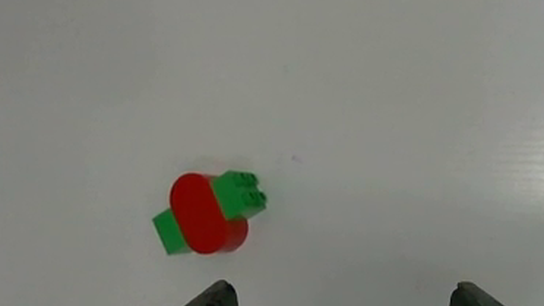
### How wide does the hand have to open to take the green lego seen at x=240, y=196, in millimeters? Just the number.
33

### What distance is there between the green lego seen at x=240, y=196 and the attached green brick seen at x=174, y=243, in millimeters? Just the number.
65

